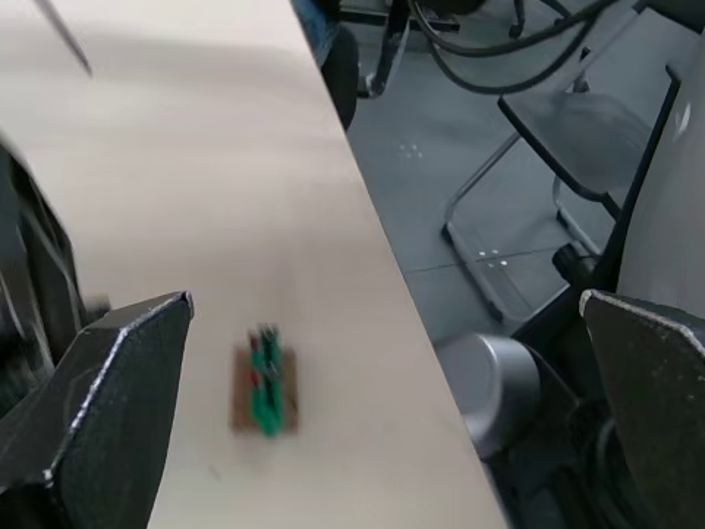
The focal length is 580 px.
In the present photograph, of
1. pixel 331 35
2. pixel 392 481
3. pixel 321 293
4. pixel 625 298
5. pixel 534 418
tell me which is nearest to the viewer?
pixel 625 298

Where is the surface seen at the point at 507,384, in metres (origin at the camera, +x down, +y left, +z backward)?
(0.084, -0.108, -0.398)

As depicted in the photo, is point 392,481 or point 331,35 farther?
point 331,35

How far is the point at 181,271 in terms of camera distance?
0.927 feet

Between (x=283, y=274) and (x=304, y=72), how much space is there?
8.79 inches

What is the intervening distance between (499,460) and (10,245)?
336 mm

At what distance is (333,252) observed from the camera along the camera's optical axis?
31.3 centimetres

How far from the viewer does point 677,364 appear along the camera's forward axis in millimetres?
74

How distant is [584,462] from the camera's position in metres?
0.330

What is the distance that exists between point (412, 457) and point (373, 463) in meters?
0.018

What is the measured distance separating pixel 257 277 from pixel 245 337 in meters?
0.038

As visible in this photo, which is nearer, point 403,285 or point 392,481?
point 392,481

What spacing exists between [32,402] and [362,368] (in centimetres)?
20.6

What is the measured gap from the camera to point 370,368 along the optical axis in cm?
26.3

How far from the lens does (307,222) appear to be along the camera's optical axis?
32.8 centimetres

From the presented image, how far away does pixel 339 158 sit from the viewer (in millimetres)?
379

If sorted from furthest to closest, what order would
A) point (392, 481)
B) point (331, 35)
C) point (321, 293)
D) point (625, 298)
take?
point (331, 35) → point (321, 293) → point (392, 481) → point (625, 298)

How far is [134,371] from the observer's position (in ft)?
0.241

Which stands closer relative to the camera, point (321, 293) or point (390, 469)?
point (390, 469)

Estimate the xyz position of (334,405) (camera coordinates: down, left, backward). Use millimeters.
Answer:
(61, 8, -246)

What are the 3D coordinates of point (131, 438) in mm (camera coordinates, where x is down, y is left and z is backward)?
(22, 29, -72)

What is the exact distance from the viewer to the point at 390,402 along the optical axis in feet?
0.828

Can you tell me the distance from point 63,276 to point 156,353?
0.085 m
